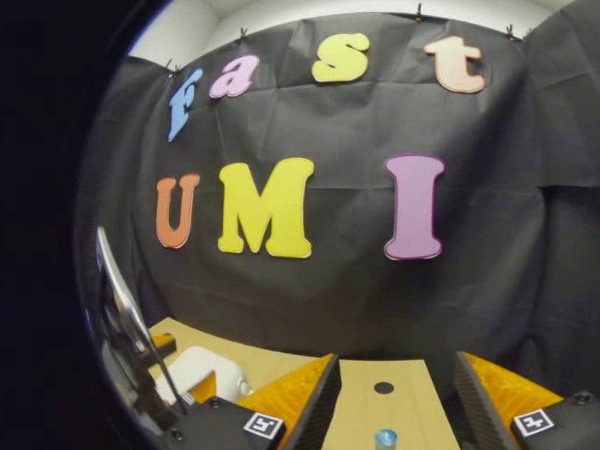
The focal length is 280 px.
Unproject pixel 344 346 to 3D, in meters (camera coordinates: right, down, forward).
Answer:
(0.115, 0.416, 0.769)

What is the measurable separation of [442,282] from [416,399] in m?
0.383

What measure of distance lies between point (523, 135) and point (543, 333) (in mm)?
736

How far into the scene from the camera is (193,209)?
0.949m

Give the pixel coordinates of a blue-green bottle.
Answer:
[386,447]

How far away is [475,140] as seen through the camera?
642 millimetres

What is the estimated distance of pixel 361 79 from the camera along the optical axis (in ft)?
2.466

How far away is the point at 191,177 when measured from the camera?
37.27 inches

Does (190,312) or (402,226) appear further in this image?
(190,312)

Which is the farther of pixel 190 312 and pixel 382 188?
pixel 190 312

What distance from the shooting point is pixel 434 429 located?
1.356 feet

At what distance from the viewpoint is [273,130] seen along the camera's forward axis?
2.714ft

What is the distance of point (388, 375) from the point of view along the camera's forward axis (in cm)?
66.4

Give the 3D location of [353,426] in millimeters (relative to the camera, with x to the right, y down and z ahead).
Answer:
(76, 520, 478)

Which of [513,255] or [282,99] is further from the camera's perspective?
[282,99]

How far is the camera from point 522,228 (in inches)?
24.36

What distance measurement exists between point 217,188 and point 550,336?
3.949ft

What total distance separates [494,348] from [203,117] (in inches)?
53.56
